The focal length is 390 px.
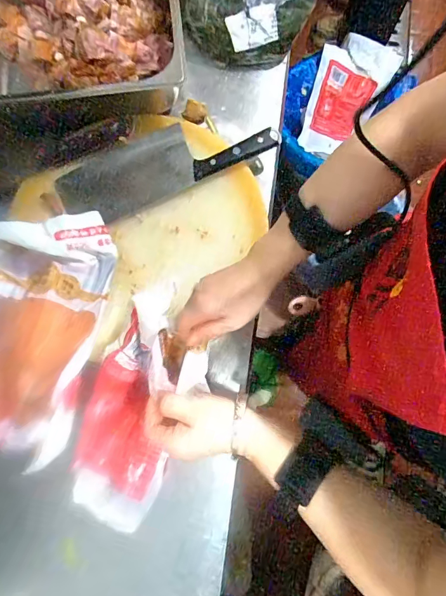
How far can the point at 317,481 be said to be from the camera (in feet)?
1.17

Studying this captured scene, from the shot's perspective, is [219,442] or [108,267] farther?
[108,267]

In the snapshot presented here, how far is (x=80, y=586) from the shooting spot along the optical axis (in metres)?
0.58

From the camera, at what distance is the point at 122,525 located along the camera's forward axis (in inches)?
20.00

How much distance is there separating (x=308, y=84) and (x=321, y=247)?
0.88 m

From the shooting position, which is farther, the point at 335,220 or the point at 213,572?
the point at 213,572

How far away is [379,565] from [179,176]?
49.0 centimetres

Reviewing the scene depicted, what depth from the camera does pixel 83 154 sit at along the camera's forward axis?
1.871 feet

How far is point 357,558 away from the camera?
324 millimetres

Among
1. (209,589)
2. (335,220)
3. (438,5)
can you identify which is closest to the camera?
(335,220)

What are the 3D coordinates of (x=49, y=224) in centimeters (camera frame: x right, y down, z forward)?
(-20.8, -9.2, 50.1)

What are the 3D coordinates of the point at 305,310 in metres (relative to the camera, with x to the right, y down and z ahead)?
(0.138, 0.018, 0.632)

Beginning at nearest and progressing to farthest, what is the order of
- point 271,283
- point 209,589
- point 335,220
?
point 335,220, point 271,283, point 209,589

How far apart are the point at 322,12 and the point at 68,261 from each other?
144.3 cm

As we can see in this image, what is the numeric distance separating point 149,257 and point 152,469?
0.27 meters

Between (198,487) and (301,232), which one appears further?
(198,487)

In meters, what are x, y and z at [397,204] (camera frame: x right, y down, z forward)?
(0.166, -0.089, 0.347)

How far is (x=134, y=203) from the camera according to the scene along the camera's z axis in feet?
1.87

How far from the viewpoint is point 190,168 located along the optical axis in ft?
1.81

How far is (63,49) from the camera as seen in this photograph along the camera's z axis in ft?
1.96

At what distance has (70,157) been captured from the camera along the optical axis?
0.57 meters

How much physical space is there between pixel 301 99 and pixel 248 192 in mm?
683

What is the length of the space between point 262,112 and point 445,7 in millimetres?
1542
